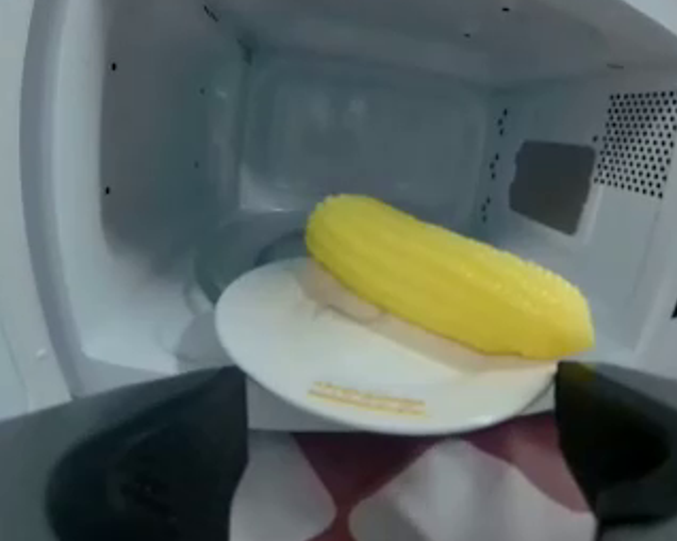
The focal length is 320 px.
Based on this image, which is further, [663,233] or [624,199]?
[624,199]

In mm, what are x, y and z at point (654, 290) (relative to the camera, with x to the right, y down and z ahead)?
(171, 19, 127)

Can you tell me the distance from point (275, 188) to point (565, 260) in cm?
29.8

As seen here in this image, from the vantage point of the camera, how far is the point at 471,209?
373mm

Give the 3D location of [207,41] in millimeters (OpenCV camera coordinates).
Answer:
(-104, -162, 196)

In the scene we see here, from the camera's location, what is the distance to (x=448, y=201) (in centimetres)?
37.0

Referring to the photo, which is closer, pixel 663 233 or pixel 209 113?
pixel 663 233

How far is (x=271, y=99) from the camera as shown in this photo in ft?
1.04

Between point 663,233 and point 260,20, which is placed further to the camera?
point 260,20

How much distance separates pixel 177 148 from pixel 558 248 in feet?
0.96

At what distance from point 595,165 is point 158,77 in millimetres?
285

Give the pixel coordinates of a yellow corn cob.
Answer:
(446, 280)

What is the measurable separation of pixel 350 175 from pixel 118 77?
27.0 centimetres

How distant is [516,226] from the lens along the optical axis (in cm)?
27.8

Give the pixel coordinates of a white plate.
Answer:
(373, 380)

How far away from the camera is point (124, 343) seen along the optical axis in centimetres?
13.0

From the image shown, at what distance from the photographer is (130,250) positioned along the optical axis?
6.01 inches

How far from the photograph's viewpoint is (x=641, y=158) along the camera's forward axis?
13.1cm

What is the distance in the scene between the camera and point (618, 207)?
15.4 centimetres
